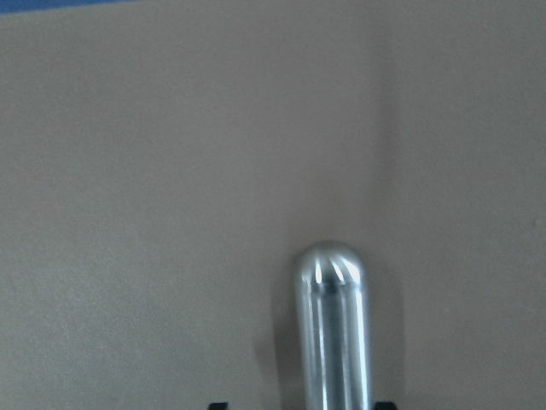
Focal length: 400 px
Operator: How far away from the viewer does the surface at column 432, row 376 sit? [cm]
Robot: approx. 15.5 centimetres
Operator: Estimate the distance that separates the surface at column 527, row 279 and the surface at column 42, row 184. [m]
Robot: approx. 0.178 metres
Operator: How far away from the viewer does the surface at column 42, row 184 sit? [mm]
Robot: approx. 145 millimetres
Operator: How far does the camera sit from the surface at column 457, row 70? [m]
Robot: approx. 0.121 metres
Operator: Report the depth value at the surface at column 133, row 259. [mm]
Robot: approx. 151 millimetres
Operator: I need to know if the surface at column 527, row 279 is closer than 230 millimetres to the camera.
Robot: yes
